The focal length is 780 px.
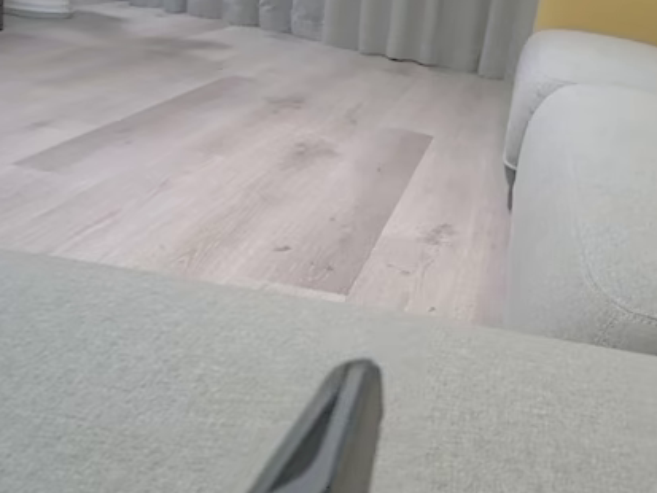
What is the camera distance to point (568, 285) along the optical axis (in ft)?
2.090

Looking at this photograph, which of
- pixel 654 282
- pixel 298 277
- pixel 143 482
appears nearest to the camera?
pixel 143 482

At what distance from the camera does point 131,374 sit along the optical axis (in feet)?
1.139

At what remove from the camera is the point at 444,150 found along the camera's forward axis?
2224 mm

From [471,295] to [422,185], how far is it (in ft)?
2.028

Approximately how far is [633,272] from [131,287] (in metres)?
0.387

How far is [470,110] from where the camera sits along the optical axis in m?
2.781

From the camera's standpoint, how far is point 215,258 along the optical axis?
1.384 m

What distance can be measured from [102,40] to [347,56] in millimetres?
961

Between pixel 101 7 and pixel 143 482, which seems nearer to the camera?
pixel 143 482

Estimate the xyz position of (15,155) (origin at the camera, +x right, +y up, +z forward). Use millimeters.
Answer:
(-607, 176, 1767)

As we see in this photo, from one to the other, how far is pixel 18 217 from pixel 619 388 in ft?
4.198

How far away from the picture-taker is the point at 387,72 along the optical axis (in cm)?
325.1

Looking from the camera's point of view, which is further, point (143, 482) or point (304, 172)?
point (304, 172)

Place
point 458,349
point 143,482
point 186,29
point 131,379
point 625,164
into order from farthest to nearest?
point 186,29 → point 625,164 → point 458,349 → point 131,379 → point 143,482

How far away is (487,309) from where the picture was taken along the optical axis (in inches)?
50.89

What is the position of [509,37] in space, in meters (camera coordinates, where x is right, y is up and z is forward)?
(0.807, 0.944, 3.501)

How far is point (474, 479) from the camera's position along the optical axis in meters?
0.283

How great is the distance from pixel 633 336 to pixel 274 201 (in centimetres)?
118.4

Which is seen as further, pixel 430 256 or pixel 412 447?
pixel 430 256

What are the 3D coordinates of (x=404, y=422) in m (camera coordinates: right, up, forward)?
(0.031, -0.072, 0.318)

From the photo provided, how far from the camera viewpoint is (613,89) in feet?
4.732

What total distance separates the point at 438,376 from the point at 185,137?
172.6 centimetres
